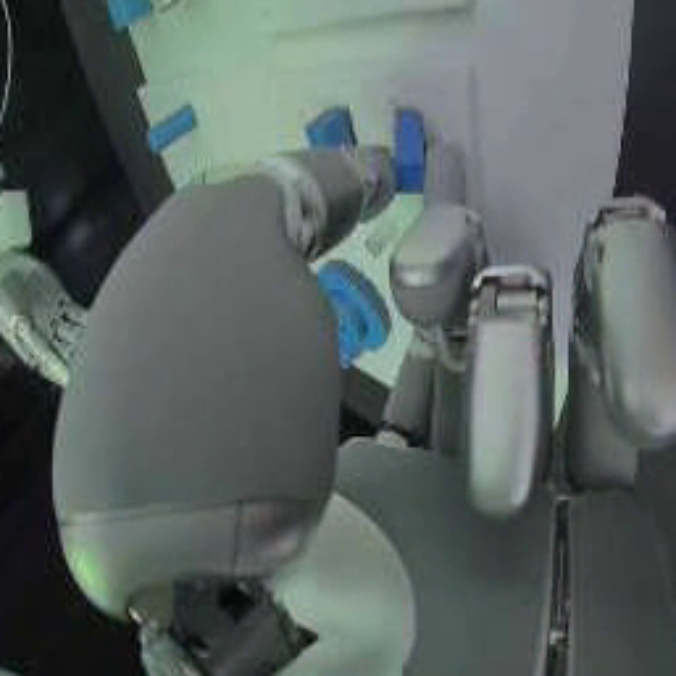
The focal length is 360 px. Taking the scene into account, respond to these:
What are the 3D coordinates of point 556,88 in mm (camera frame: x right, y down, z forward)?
(69, -60, 86)

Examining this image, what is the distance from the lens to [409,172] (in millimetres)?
121

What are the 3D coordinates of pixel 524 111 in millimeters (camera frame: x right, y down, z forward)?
(63, -59, 98)

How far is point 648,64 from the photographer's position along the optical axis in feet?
0.211

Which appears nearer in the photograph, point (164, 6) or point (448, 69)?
point (448, 69)

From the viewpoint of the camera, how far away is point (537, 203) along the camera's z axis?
115 mm

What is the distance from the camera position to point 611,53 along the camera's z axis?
0.069m

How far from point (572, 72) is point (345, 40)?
9.0 cm

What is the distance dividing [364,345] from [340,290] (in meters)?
0.041

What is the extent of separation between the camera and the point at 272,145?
7.76 inches

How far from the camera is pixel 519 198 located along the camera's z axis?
4.68 inches

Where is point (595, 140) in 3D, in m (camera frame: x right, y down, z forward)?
(0.083, -0.047, 0.087)

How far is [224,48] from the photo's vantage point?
17.6 cm

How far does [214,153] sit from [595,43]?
0.817 ft

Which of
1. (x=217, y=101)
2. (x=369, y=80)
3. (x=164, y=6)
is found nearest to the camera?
(x=369, y=80)

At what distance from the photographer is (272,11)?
13.2 cm

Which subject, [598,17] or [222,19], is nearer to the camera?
[598,17]

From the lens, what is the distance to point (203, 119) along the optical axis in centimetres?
22.9

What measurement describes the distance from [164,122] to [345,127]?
0.152 m

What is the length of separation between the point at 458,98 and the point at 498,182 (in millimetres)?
31

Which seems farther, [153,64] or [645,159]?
[153,64]

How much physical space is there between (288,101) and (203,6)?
0.269 feet

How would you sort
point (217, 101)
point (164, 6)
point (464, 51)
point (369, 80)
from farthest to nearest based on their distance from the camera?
point (217, 101) > point (164, 6) > point (369, 80) > point (464, 51)
